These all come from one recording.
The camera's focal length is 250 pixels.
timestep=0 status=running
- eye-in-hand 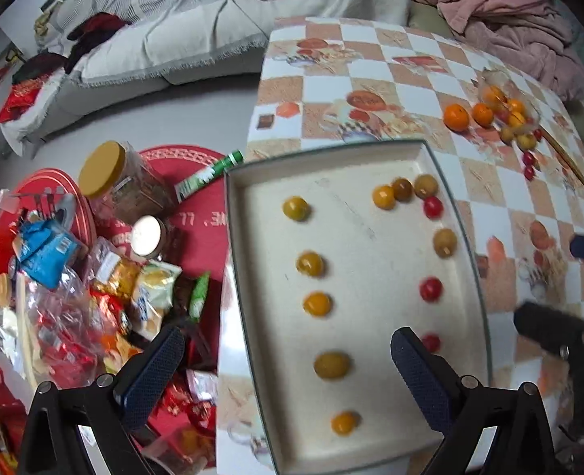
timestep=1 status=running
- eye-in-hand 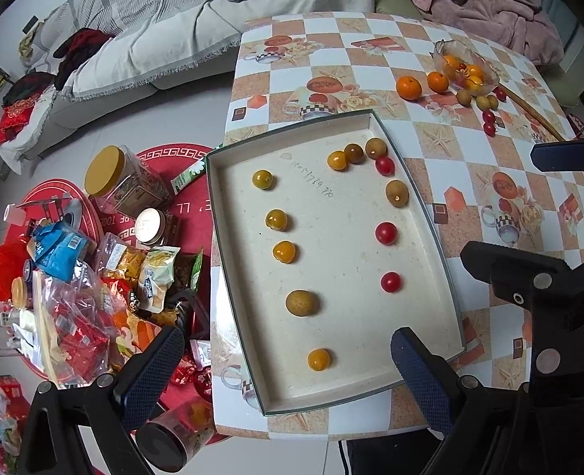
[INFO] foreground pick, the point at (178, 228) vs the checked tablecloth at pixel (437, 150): checked tablecloth at pixel (437, 150)
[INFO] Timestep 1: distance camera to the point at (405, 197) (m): 0.25
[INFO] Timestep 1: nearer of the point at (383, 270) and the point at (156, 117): point at (383, 270)
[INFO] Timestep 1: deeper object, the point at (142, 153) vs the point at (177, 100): point at (177, 100)
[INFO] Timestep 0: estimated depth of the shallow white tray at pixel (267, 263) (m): 0.23
